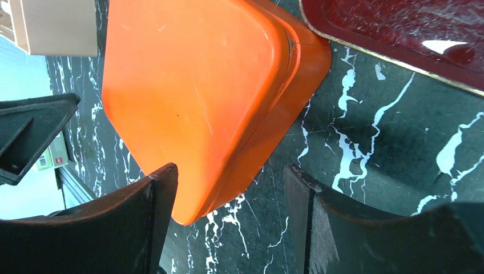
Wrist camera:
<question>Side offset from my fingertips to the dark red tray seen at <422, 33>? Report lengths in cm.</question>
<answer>11.2 cm right</answer>
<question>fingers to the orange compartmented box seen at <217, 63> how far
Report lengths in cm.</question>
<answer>6.5 cm</answer>
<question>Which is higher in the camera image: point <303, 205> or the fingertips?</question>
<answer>the fingertips</answer>
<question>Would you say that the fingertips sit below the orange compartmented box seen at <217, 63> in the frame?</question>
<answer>yes</answer>
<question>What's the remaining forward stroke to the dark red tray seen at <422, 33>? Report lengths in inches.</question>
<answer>2.1 in</answer>
